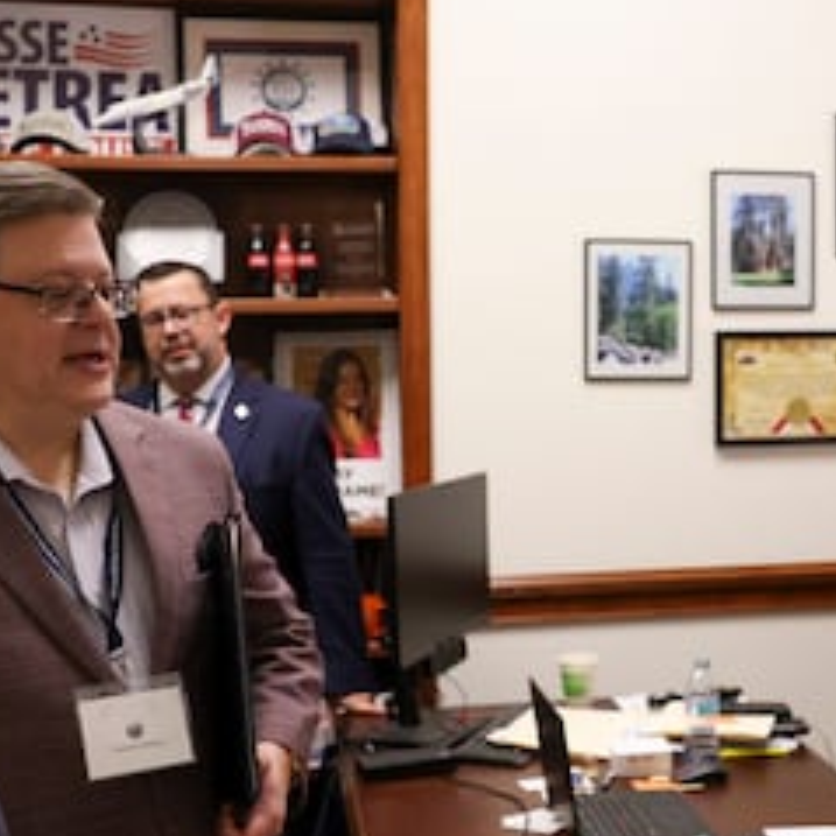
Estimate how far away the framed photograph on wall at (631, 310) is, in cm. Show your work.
Endpoints: (635, 238), (635, 381)
Real size ≈ 39.3 cm
Size in the image = 381 − 238 = 143 px
Focal length ≈ 1580 px
Distance = focal length × real size / size in the image = 1580 × 39.3 / 143 = 434.2 cm
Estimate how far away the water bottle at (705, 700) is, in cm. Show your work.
Endpoints: (702, 657), (702, 754)
Real size ≈ 20.4 cm
Size in the image = 754 − 657 = 97 px
Distance = focal length × real size / size in the image = 1580 × 20.4 / 97 = 332.3 cm
